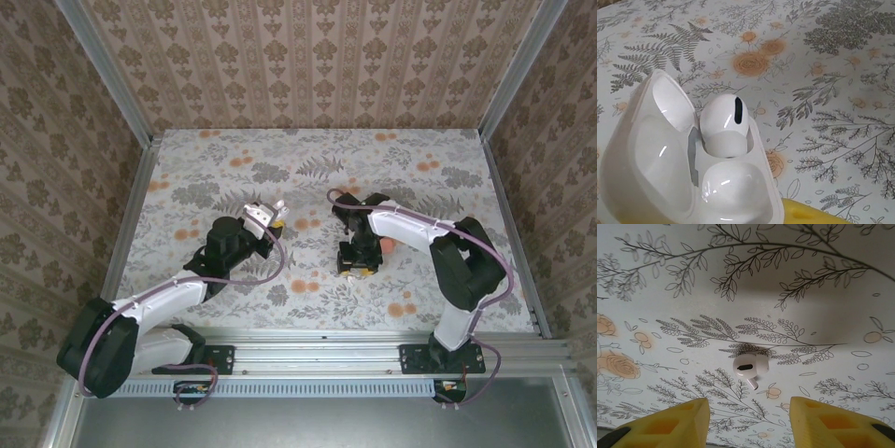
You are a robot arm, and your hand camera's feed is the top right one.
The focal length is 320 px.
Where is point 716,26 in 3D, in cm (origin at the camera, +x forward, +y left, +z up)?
(44.3, 4.2, 11.8)

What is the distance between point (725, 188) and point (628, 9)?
1.586 feet

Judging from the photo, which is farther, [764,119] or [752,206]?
[764,119]

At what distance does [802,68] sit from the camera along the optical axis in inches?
14.80

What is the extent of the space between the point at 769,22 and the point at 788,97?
0.491 ft

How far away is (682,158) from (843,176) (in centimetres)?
22.8

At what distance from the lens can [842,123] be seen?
31.8 centimetres

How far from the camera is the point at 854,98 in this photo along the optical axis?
13.39 inches

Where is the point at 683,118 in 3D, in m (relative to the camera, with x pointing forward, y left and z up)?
(0.098, 0.019, -0.002)

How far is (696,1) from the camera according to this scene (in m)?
0.50

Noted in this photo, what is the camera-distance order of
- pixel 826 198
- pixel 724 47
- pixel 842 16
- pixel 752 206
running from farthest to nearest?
pixel 842 16
pixel 724 47
pixel 826 198
pixel 752 206

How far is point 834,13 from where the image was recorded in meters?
0.45

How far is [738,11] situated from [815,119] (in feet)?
0.75

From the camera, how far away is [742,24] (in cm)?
44.4

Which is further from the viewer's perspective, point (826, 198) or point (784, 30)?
point (784, 30)

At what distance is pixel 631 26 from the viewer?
0.46 m

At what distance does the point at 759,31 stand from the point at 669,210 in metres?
0.39

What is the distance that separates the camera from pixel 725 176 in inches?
3.12

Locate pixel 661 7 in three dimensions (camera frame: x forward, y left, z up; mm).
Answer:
(487, 131, 161)

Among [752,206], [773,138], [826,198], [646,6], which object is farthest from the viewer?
[646,6]

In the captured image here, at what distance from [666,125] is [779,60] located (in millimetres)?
317

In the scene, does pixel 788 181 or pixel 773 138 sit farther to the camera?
pixel 773 138

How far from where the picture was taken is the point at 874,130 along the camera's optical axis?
1.018 ft
